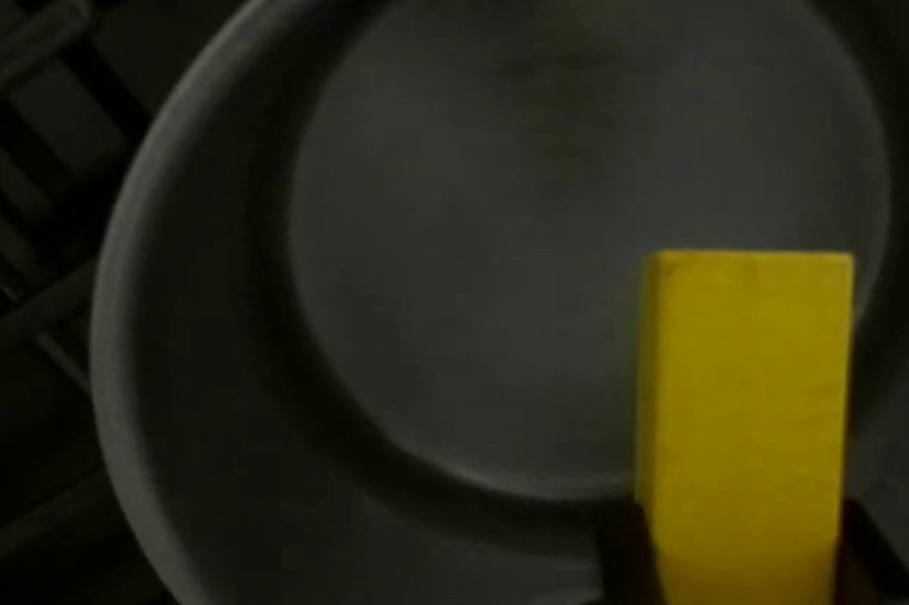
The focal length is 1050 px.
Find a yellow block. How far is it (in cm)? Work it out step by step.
Location: (746, 312)
Endpoints: (649, 518), (839, 527)
Size in pixels = sqrt((839 - 649)^2 + (527 - 518)^2) = 190 px
Actual size ≈ 2.9 cm
Depth = focal length * actual size / size in pixels = 1050 * 2.9 / 190 = 16.0 cm
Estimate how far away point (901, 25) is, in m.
0.223
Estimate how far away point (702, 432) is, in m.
0.158
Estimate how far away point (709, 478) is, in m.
0.159
